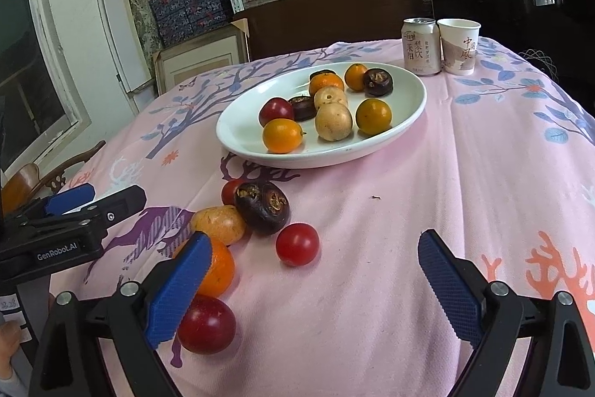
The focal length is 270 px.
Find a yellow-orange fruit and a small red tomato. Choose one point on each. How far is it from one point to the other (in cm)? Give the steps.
Yellow-orange fruit: at (219, 224), depth ≈ 18.2 cm
Small red tomato: at (297, 244), depth ≈ 16.9 cm
Gap across the image ≈ 5.9 cm
Depth gap = 18.2 − 16.9 = 1.3 cm
Total distance = √(gap across the image² + depth gap²) = √(5.9² + 1.3²) = 6.0 cm
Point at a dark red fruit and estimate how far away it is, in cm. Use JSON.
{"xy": [207, 324], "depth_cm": 12.2}
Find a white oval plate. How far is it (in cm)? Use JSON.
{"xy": [245, 136], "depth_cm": 31.9}
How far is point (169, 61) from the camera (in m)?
1.302
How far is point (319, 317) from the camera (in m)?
0.144
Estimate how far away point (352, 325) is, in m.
0.134
